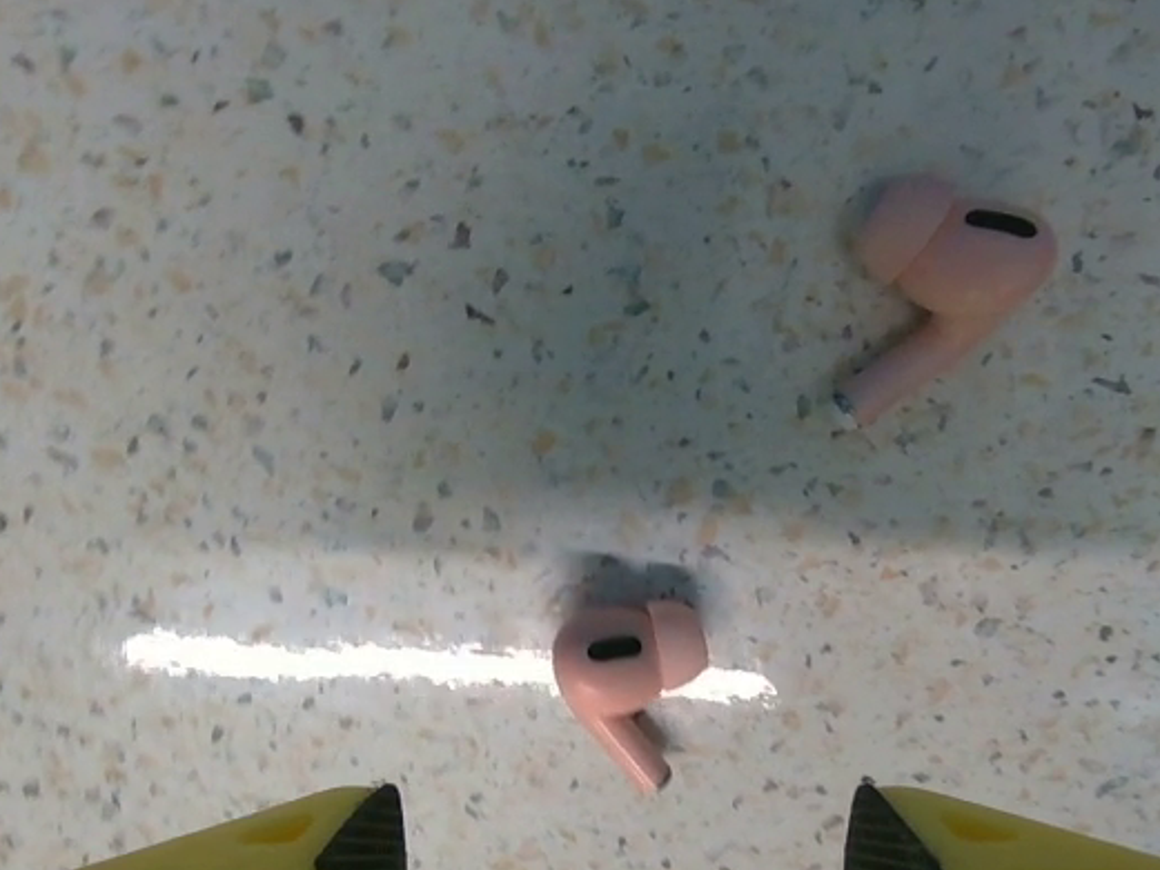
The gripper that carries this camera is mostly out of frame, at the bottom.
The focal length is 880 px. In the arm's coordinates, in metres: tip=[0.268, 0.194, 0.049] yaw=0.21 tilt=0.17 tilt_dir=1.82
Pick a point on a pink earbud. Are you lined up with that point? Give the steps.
Pink earbud: at (967, 259)
Going straight down, the gripper lands at: (623, 706)
Gap right in the image ~ 0.040 m
Gap up in the image ~ 0.058 m
Image right, in the arm's axes = (cos(yaw), sin(yaw)) = (cos(0.21), sin(0.21)) = (0.978, 0.208)
Image up, in the arm's axes = (-sin(yaw), cos(yaw)) = (-0.208, 0.978)
Move = gap right * image right + gap up * image up = 0.040 * (0.978, 0.208) + 0.058 * (-0.208, 0.978) = (0.027, 0.065) m
New position = tip + move = (0.268, 0.194) + (0.027, 0.065) = (0.295, 0.259) m
Distance to move = sqrt(0.027**2 + 0.065**2) = 0.070 m
Lined up (within 0.02 m)? 0.070 >= 0.02, so no
